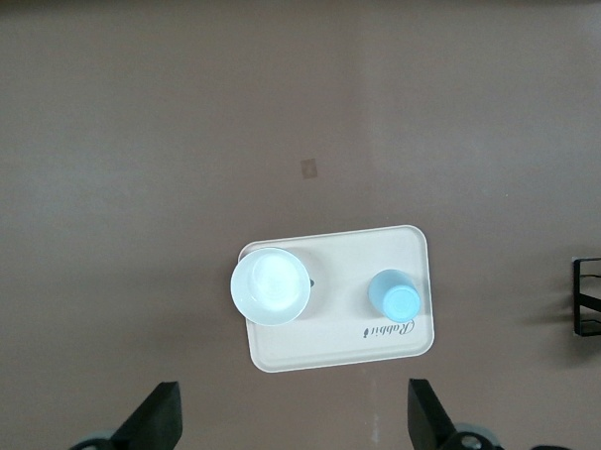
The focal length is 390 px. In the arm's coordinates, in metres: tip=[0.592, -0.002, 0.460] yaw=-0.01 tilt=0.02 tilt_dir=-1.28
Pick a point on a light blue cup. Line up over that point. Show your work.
Light blue cup: pixel (393, 294)
Spot straight below the gripper: (312, 250)
Gap right in the picture ≈ 0.115 m
Gap up in the picture ≈ -0.056 m
Picture right, in the arm's axes = (cos(yaw), sin(yaw)) = (cos(-0.01), sin(-0.01)) = (1.000, -0.010)
Picture up, in the arm's axes = (-sin(yaw), cos(yaw)) = (0.010, 1.000)
Move = gap right × picture right + gap up × picture up = 0.115 × (1.000, -0.010) + (-0.056) × (0.010, 1.000) = (0.114, -0.057) m
New position = tip + move = (0.592, -0.002) + (0.114, -0.057) = (0.706, -0.059) m
Length of the move = √(0.114² + (-0.057)²) = 0.127 m
Already lined up (within 0.02 m)? 0.127 ≥ 0.02, so no
